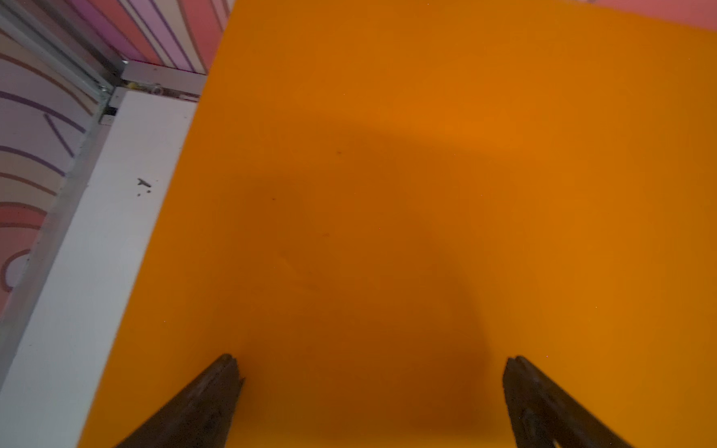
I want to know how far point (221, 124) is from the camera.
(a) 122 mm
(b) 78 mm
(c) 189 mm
(a) 122 mm
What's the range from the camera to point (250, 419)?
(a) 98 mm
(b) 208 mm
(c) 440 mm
(a) 98 mm
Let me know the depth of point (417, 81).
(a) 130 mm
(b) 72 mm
(a) 130 mm
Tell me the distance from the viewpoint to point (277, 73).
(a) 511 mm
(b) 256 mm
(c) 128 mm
(c) 128 mm
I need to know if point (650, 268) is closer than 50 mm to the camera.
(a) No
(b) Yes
(a) No
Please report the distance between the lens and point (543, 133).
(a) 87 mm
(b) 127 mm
(b) 127 mm
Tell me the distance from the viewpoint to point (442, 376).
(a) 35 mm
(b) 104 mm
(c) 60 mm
(b) 104 mm
